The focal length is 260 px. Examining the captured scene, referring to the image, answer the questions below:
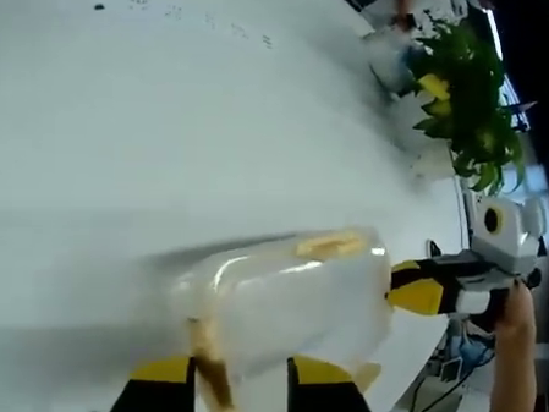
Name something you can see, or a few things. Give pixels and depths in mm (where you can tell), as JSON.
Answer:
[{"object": "clear plastic food container", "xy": [284, 314]}, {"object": "yellow latch", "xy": [330, 242]}, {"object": "white table", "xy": [100, 119], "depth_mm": 151}]

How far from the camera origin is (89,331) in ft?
0.381

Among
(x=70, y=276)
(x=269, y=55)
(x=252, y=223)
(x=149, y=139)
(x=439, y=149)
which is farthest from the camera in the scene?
(x=439, y=149)

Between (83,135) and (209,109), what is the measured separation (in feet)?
0.364

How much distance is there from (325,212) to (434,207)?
530 millimetres

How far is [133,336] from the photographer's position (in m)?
0.134

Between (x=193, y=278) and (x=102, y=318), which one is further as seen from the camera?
(x=193, y=278)

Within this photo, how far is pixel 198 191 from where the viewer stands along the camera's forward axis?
19.1 cm

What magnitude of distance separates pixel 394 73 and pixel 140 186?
62.0 cm

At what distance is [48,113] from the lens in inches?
4.85

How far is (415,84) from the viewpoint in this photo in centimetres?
46.0

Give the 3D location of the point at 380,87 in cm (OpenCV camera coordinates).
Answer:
(26.9, -30.0, 55.8)

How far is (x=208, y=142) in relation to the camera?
0.678ft

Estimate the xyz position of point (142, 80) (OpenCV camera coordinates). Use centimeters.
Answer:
(-10.6, -11.0, 17.8)

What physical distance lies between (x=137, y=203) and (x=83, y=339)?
9.9 cm

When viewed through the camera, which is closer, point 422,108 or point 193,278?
point 193,278

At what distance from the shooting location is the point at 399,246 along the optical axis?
1.331 feet

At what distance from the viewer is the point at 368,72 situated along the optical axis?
20.86 inches
